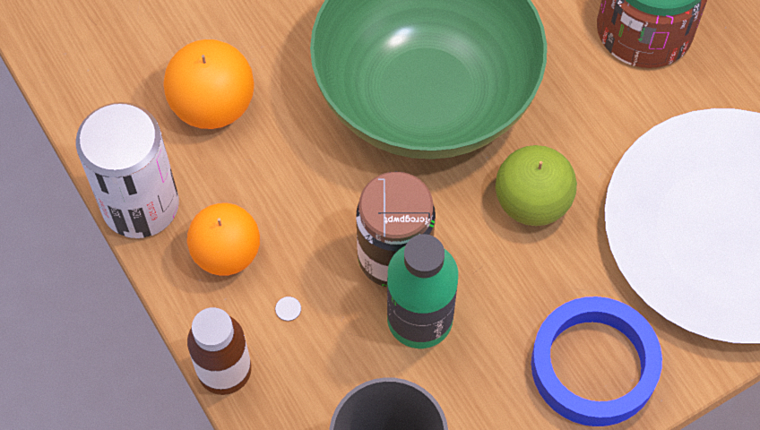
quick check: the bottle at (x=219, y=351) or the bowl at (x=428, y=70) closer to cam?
Going with the bottle.
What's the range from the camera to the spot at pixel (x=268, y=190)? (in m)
About 1.24 metres from the camera.
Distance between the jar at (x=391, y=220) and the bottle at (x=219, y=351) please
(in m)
Straight line: 0.16 metres.
